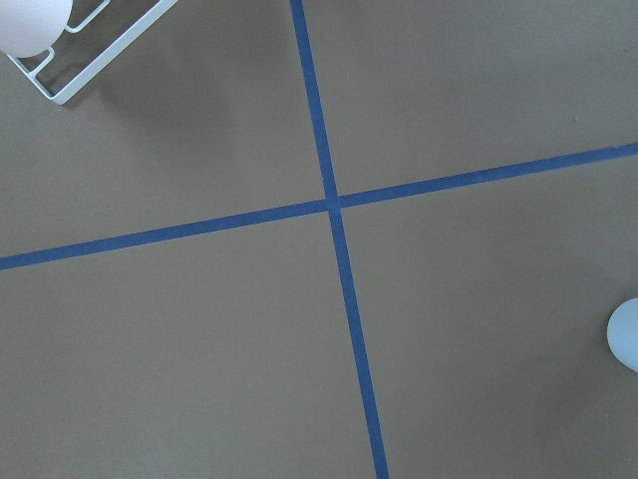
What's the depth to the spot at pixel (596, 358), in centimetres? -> 36.9 centimetres
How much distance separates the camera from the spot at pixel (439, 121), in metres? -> 0.373 metres
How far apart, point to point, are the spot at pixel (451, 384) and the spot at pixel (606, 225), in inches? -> 7.0 inches
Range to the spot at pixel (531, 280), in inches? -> 14.6 inches
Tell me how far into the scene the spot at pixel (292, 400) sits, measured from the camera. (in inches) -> 14.6 inches
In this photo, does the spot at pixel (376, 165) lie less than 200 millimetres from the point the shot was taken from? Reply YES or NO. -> NO
